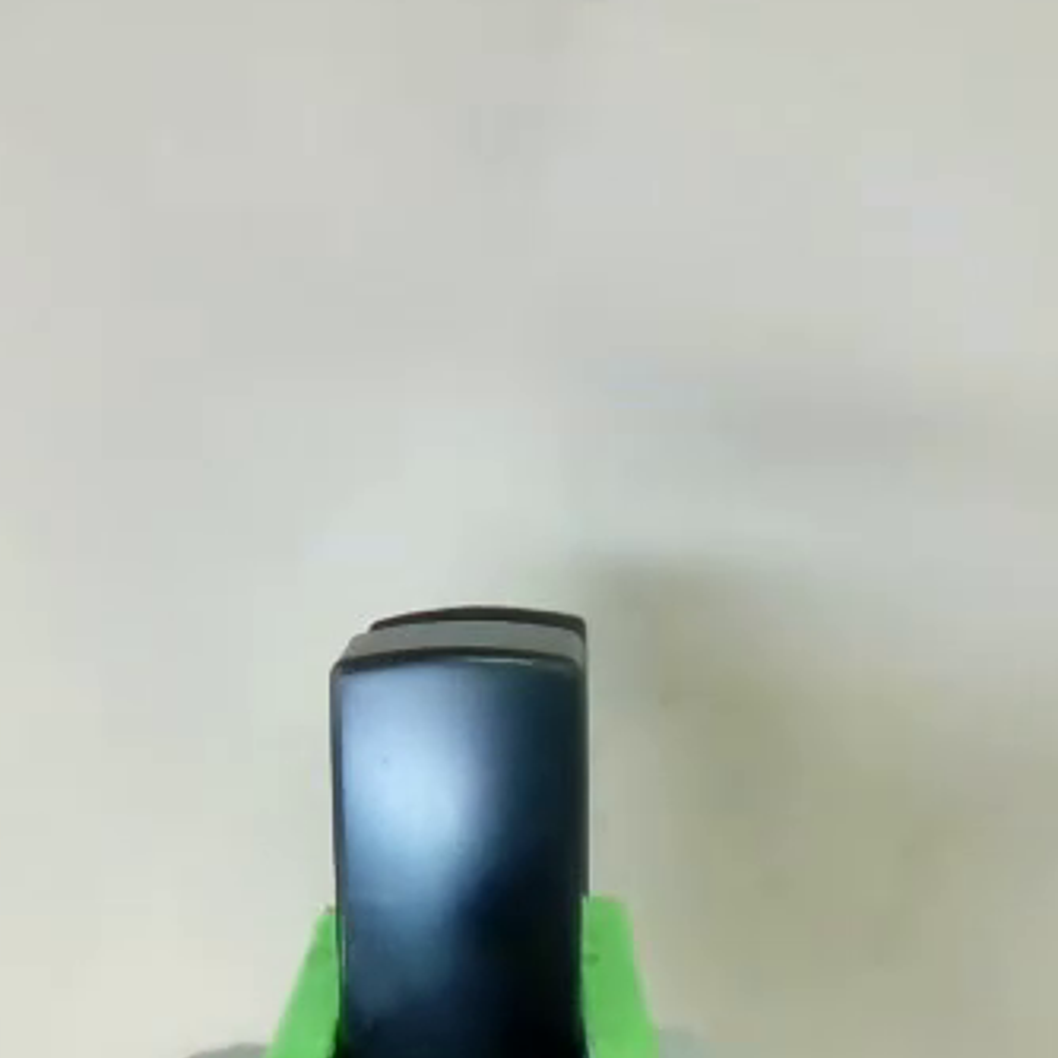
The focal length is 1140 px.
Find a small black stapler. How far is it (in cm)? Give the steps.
Location: (460, 853)
Endpoints: (340, 993), (581, 993)
Size in the image = 581 − 340 = 241 px
Physical size ≈ 2.7 cm
Depth = focal length × physical size / size in the image = 1140 × 2.7 / 241 = 12.8 cm
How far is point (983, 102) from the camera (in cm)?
21.0
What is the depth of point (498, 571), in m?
0.261
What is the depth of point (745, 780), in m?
0.252
